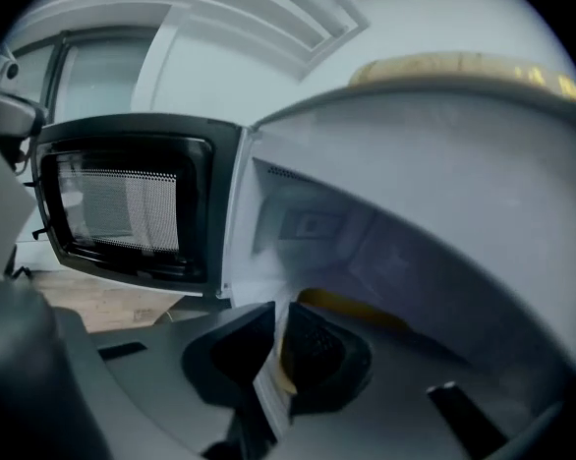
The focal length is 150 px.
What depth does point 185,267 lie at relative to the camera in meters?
0.187

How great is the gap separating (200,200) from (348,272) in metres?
0.302

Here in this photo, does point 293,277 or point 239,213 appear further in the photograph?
point 293,277

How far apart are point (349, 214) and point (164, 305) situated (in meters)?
0.355

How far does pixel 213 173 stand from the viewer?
0.441ft

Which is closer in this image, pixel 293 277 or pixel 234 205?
pixel 234 205

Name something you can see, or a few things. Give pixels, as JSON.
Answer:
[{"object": "yellow container", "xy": [358, 311]}]

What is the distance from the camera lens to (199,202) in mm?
150

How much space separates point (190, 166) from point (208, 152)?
0.086ft

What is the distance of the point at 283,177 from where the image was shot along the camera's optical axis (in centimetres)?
15.3

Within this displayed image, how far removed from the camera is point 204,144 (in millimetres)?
118

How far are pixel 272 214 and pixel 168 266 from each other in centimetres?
17.4

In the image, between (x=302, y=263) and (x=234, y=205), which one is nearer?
(x=234, y=205)

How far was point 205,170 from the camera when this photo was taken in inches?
5.20

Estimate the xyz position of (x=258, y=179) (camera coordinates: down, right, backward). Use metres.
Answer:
(-0.051, -0.030, -0.141)

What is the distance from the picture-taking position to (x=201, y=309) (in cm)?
19.6

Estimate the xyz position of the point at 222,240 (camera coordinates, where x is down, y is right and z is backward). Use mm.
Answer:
(13, -82, -176)

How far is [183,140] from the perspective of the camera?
0.360 feet
